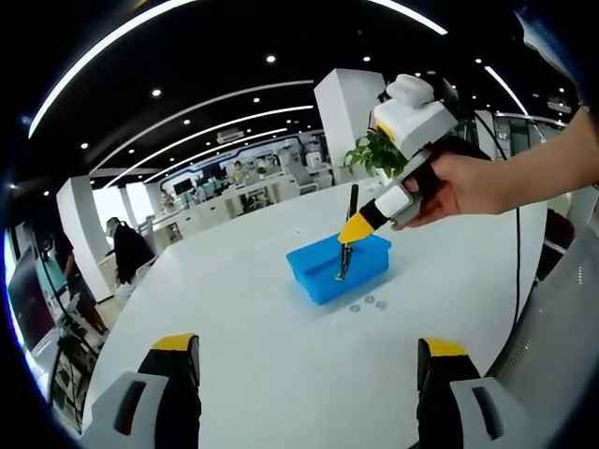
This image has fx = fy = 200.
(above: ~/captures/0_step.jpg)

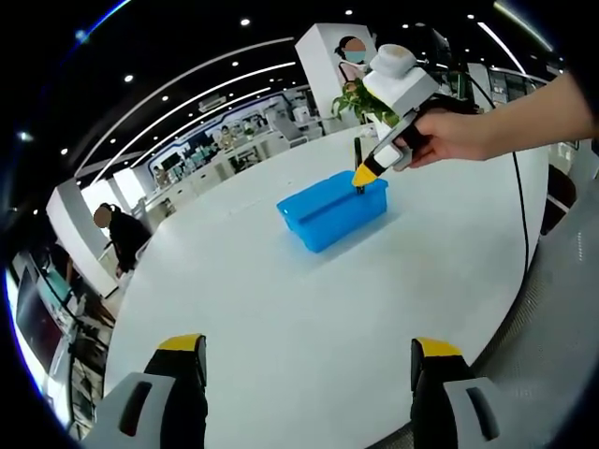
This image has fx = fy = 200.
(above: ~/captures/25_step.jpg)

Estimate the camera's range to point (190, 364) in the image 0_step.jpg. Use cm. Approximately 6.8 centimetres.
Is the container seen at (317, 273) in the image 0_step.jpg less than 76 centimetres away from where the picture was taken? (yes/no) Yes.
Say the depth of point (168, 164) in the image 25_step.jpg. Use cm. Approximately 343.1 centimetres.
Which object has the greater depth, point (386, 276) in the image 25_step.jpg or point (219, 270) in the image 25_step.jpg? Point (219, 270) in the image 25_step.jpg.
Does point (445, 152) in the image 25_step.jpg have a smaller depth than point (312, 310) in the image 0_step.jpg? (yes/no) Yes.
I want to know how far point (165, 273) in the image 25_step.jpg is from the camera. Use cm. Approximately 42.0 centimetres.
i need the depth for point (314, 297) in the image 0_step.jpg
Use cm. Approximately 31.0 centimetres.
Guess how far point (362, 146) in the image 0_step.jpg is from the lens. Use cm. Approximately 72.4 centimetres.
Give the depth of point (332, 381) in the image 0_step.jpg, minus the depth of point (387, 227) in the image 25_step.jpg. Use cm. -10.9 centimetres.
